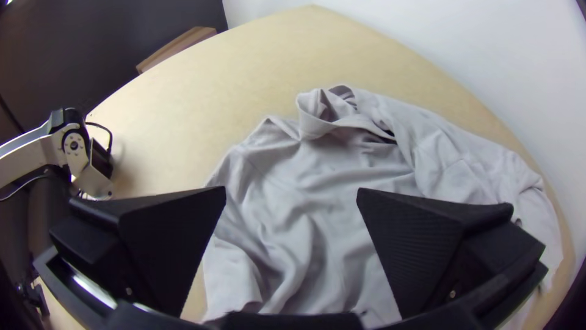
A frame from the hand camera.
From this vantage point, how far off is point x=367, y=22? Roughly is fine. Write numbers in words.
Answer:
Four hundred eighty-two millimetres
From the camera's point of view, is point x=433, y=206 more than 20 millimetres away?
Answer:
Yes
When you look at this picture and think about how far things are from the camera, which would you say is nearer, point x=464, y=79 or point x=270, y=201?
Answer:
Point x=270, y=201
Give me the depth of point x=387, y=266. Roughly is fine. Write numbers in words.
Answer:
Seventy-three millimetres
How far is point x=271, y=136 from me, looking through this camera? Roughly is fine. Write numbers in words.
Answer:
Two hundred seventy millimetres
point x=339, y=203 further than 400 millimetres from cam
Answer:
No
